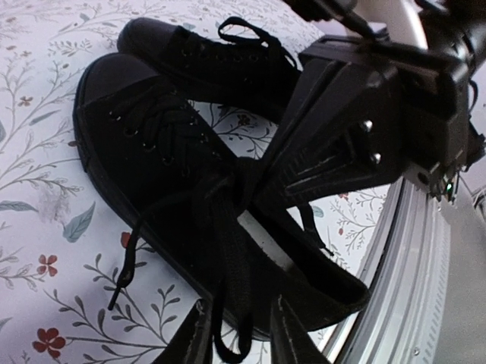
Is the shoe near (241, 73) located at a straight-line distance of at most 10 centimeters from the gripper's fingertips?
no
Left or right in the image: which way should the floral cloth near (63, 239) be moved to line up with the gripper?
right
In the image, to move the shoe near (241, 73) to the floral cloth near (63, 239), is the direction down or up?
down
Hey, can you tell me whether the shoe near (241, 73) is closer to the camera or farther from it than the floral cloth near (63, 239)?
farther
